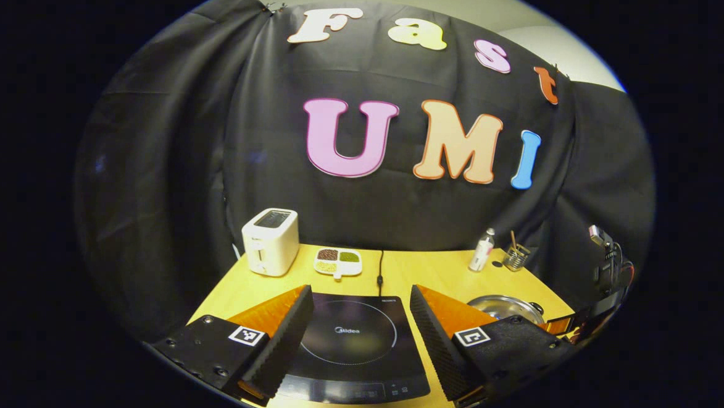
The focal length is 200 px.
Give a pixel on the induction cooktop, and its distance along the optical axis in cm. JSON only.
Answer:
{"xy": [353, 346], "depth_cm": 28.5}

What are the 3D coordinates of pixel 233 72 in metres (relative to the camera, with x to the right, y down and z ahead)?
(-0.522, -0.599, 0.490)

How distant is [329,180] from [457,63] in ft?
2.293

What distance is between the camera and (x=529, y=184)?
61.3 centimetres

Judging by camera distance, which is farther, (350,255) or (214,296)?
(350,255)

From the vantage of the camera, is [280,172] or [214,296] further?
[280,172]

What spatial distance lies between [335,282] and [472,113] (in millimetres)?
779

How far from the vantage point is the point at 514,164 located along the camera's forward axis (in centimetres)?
60.6

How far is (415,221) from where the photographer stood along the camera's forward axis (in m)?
0.710

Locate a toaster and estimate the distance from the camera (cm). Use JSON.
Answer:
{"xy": [270, 241], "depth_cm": 47.2}

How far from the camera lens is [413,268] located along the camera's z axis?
66.1cm

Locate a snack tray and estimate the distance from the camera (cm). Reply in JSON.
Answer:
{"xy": [337, 261], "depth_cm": 64.2}

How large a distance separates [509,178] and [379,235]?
1.951 feet

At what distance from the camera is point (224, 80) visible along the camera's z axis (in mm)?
472

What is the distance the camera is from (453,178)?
0.644 m

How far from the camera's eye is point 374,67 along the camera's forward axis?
1.707 feet

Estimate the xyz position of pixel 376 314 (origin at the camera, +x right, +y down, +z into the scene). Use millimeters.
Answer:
(33, 286, 385)

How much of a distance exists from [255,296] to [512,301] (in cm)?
69.9

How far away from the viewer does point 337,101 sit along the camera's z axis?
0.571 metres

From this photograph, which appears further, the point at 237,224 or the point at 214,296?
the point at 237,224
